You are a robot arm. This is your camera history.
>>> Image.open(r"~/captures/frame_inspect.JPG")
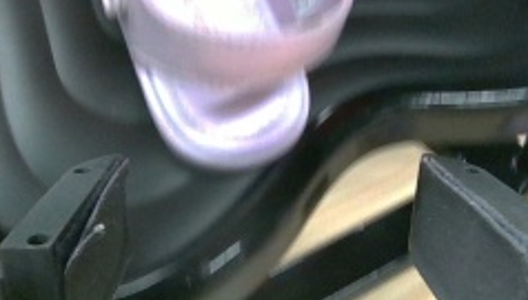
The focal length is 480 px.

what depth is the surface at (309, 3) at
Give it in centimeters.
Roughly 16.9 centimetres.

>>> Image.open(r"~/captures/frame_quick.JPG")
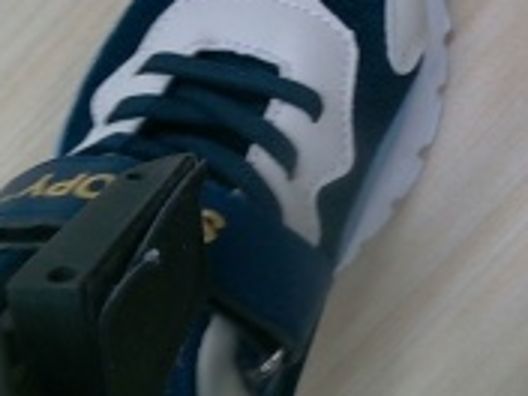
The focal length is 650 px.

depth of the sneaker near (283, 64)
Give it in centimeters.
Roughly 14.8 centimetres.

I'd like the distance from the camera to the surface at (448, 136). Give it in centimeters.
Roughly 19.4 centimetres.

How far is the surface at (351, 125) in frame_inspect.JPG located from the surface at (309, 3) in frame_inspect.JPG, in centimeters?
Roughly 4.5 centimetres.

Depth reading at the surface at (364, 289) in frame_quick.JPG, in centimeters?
Roughly 20.1 centimetres.

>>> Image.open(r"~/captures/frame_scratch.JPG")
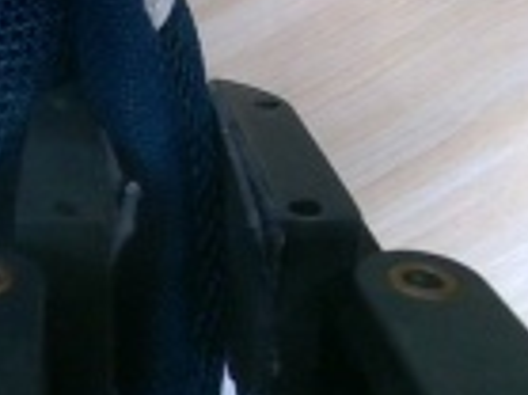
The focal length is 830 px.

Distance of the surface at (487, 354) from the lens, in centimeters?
Roughly 7.0 centimetres.

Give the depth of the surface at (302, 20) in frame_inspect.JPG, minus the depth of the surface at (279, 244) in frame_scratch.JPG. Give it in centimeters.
8.9 centimetres.

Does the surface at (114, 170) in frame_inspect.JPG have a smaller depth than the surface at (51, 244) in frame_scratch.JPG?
No.

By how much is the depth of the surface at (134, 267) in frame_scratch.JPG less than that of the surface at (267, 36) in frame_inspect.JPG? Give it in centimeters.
6.2 centimetres.

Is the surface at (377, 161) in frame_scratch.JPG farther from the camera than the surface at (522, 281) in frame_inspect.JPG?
Yes.

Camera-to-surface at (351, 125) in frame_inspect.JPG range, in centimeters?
Roughly 16.5 centimetres.

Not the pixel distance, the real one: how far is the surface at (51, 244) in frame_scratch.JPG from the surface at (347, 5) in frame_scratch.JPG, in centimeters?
Roughly 11.5 centimetres.

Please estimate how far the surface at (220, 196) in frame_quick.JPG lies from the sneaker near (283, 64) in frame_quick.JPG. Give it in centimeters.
Roughly 4.8 centimetres.

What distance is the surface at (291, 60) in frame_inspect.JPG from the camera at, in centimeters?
Roughly 15.8 centimetres.

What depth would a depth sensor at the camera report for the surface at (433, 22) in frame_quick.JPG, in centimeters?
Roughly 17.5 centimetres.

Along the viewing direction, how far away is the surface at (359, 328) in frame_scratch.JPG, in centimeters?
Roughly 7.6 centimetres.

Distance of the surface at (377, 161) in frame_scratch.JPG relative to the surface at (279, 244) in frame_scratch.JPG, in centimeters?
Roughly 10.2 centimetres.

